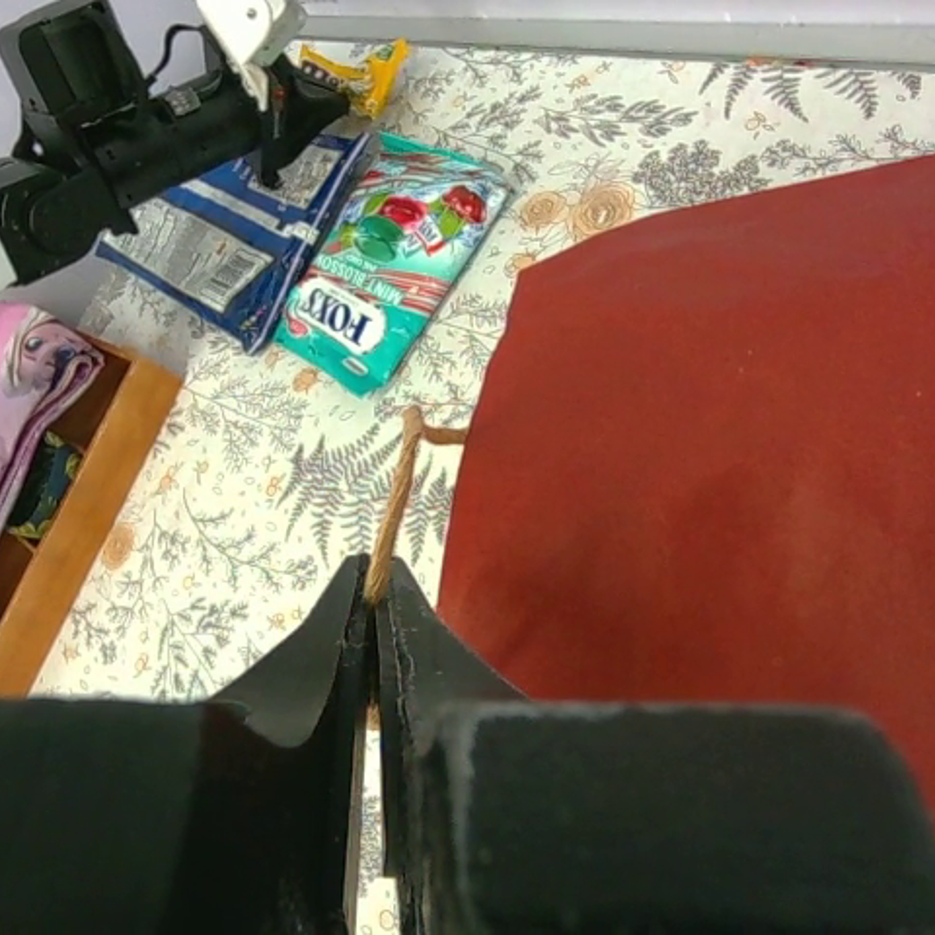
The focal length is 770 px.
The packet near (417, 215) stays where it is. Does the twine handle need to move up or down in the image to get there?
Up

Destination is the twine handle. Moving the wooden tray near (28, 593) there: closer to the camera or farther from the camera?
Closer

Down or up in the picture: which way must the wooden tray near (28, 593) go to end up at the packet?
Up

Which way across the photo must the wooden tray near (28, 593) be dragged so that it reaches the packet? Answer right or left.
Right

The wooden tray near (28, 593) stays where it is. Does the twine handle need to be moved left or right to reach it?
Left

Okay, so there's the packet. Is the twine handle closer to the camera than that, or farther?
Closer

